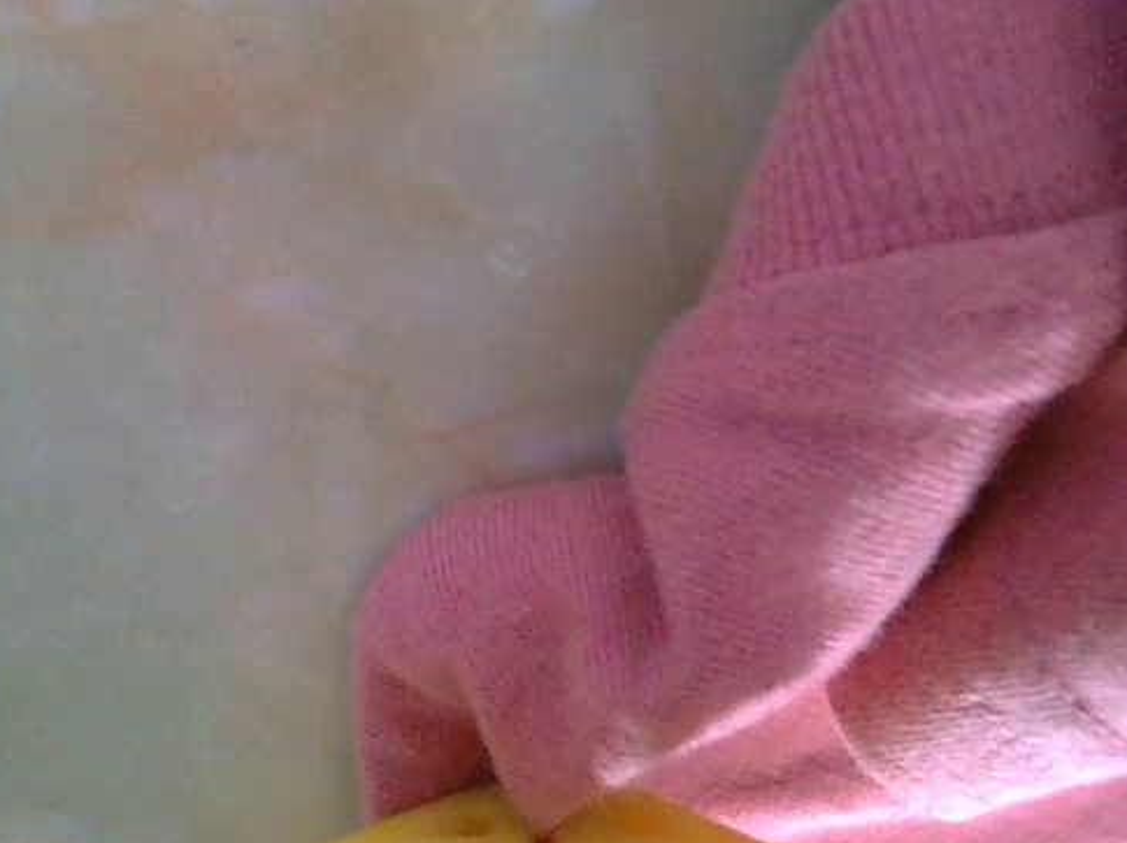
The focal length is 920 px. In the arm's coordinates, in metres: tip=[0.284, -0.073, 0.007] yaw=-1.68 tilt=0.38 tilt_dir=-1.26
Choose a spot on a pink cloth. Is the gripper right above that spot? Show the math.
Pink cloth: at (533, 688)
Going straight down, the gripper lands at: (542, 765)
Offset right in the picture ≈ -0.006 m
Offset up in the picture ≈ 0.020 m
Picture right, in the arm's axes = (cos(yaw), sin(yaw)) = (cos(-1.68), sin(-1.68)) = (-0.109, -0.994)
Picture up, in the arm's axes = (-sin(yaw), cos(yaw)) = (0.994, -0.109)
Move = offset right · picture right + offset up · picture up = -0.006 · (-0.109, -0.994) + 0.020 · (0.994, -0.109) = (0.021, 0.004) m
Goal = tip + move = (0.284, -0.073) + (0.021, 0.004) = (0.305, -0.069) m
Distance to move = √(0.021² + 0.004²) = 0.021 m
Lined up (within 0.02 m)? 0.021 ≥ 0.02, so no
